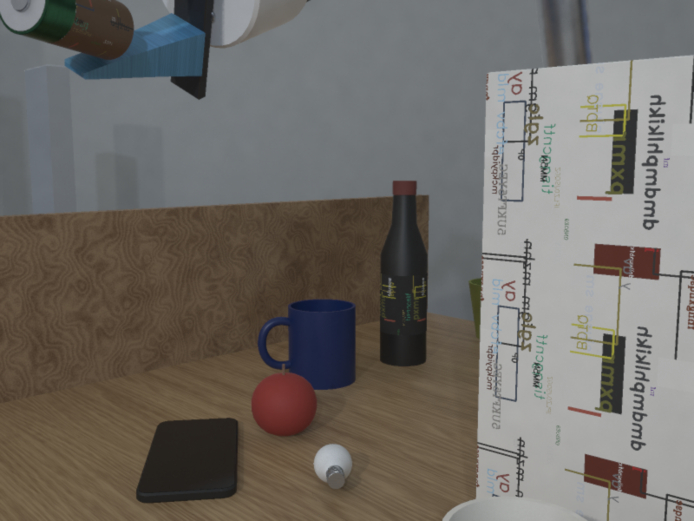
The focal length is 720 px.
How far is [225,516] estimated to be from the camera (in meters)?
0.527

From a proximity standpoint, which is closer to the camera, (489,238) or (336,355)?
(489,238)

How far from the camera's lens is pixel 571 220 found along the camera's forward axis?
39.8cm

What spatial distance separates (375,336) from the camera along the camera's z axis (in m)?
1.063

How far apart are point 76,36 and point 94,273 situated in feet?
1.894

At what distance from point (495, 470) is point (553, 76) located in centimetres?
23.6

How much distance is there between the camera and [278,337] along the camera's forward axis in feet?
3.368

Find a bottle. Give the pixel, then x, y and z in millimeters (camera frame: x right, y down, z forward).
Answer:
[403,284], at (70, 30, 894)

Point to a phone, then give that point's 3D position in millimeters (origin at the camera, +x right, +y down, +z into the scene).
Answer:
(191, 461), at (-130, 167, 602)

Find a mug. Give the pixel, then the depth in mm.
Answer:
(317,342), 809 mm

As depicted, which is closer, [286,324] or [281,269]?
[286,324]

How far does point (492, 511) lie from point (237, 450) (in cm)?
32.0

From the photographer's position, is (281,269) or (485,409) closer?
(485,409)

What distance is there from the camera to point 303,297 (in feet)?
3.446

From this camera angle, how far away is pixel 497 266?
42.9 centimetres

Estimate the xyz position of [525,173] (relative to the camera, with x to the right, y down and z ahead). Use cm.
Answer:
(10.2, -5.0, 41.2)

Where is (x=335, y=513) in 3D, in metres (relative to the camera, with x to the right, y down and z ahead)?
(-0.009, 0.186, 0.530)

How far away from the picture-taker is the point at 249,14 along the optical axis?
34.4 centimetres

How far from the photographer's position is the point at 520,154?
412 mm

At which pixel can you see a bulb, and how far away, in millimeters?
(333,464), 562 millimeters
